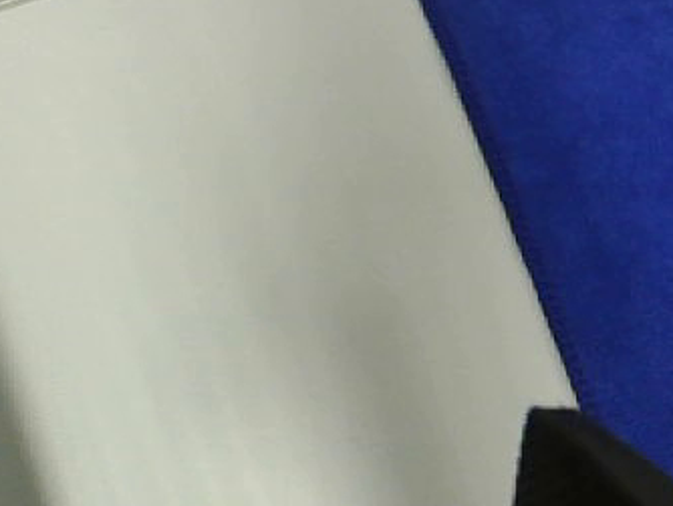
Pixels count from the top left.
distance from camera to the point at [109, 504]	34.5cm
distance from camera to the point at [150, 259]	35.3cm
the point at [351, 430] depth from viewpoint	34.8cm
